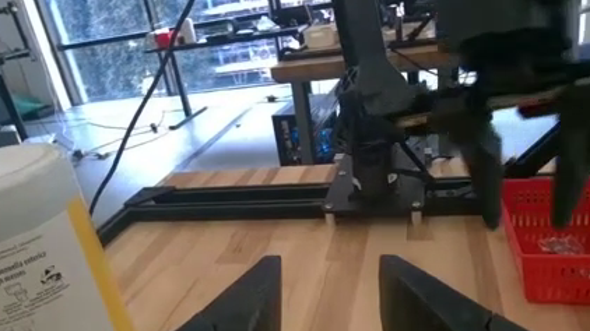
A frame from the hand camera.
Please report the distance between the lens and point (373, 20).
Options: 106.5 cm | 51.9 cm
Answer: 51.9 cm
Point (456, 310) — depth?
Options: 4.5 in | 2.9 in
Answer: 2.9 in
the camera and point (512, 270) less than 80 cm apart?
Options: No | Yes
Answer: Yes
